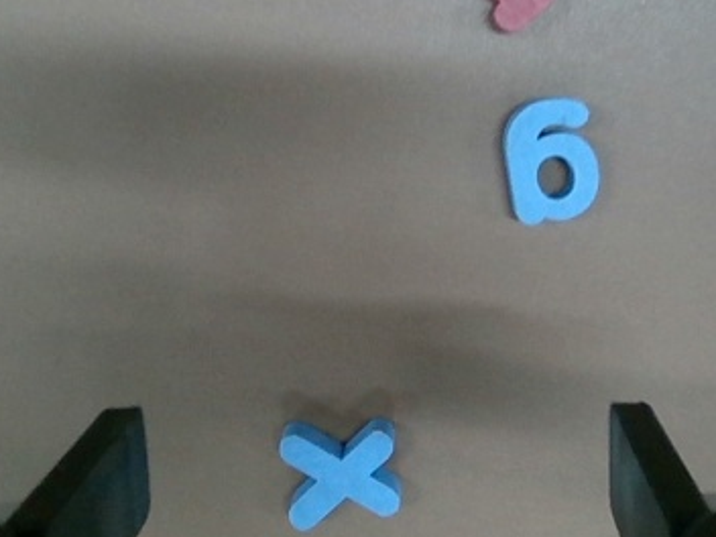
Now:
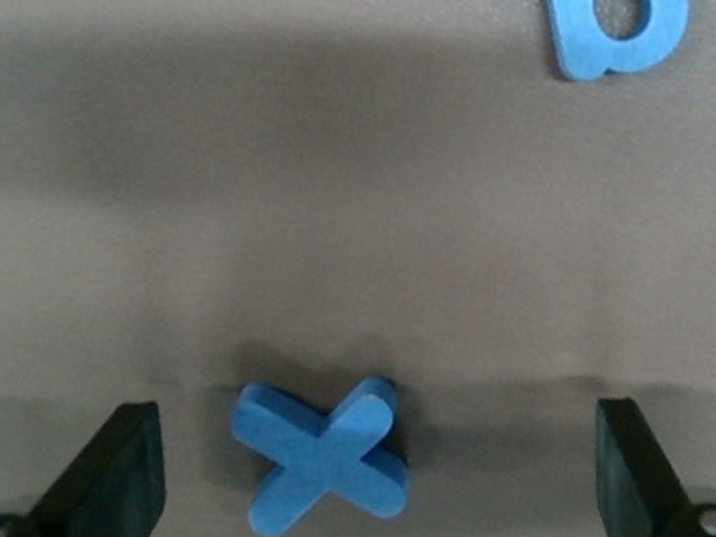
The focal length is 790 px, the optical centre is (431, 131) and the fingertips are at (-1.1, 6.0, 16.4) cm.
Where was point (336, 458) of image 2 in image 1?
[352, 474]
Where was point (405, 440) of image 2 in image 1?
[400, 462]
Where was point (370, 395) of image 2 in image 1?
[377, 430]
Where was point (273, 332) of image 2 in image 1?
[309, 387]
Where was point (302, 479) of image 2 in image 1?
[328, 488]
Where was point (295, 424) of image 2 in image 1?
[325, 449]
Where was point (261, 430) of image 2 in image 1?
[301, 454]
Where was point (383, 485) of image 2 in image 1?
[386, 493]
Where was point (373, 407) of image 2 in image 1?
[379, 439]
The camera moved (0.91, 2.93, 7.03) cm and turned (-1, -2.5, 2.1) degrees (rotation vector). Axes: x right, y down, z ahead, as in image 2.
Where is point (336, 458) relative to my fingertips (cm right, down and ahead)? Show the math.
Same point in image 1: (352, 474)
Lens distortion: small
Corrected for the turn = (352, 474) rotated by (1, 2.5, -2.1) degrees = (399, 459)
Shift in x = 399 − 336 = 63 px
Pixels from centre = 399 − 431 = -32 px
Depth = (focal length × move right − pixels from centre × move ahead) / shift = (790 × 0.91 − (-32) × 7.03) / 63 = (718.9 − (-224.96)) / 63 = 943.86 / 63 = 15.0 cm
Right of the camera = (x − centre x) × depth / focal length = (336 − 431) × 15.0 / 790 = -1.8 cm
Down from the camera = (y − centre y) × depth / focal length = (458 − 131) × 15.0 / 790 = 6.2 cm
Offset = (right, down, depth) − fingertips = (-1.8, 6.2, 15.0) − (-1.1, 6.0, 16.4) = (-0.7, 0.2, -1.4) cm
Between the fingers? yes
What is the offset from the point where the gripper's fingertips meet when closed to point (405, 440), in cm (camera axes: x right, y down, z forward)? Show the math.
Same point in image 1: (400, 462)
Lens distortion: small
Corrected for the turn = (400, 462) rotated by (1, 2.5, -2.1) degrees = (446, 446)
Shift in x = 446 − 405 = 41 px
Pixels from centre = 446 − 431 = 15 px
Depth = (focal length × move right − pixels from centre × move ahead) / shift = (790 × 0.91 − 15 × 7.03) / 41 = (718.9 − 105.45) / 41 = 613.45 / 41 = 15.0 cm
Right of the camera = (x − centre x) × depth / focal length = (405 − 431) × 15.0 / 790 = -0.5 cm
Down from the camera = (y − centre y) × depth / focal length = (440 − 131) × 15.0 / 790 = 5.9 cm
Offset = (right, down, depth) − fingertips = (-0.5, 5.9, 15.0) − (-1.1, 6.0, 16.4) = (0.6, -0.1, -1.4) cm
Between the fingers? yes
